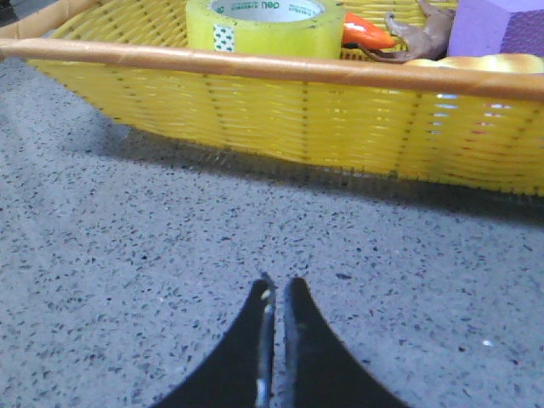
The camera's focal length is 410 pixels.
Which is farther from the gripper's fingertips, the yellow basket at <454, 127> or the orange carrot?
The orange carrot
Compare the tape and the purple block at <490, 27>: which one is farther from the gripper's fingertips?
The purple block
